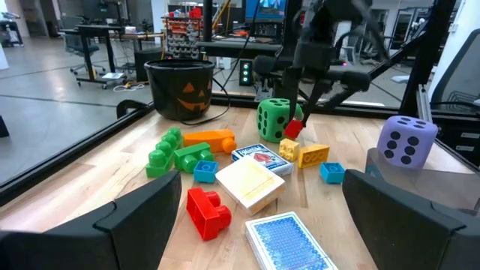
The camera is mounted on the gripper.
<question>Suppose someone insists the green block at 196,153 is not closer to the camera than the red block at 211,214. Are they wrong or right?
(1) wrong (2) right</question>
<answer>(2) right</answer>
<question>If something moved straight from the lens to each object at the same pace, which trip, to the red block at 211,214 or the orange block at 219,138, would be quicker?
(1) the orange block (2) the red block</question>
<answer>(2) the red block</answer>
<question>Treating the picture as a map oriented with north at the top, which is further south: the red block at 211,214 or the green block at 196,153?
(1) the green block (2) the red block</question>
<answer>(2) the red block</answer>
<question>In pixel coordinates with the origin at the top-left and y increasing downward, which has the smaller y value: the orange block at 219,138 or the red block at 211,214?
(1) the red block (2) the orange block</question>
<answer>(2) the orange block</answer>
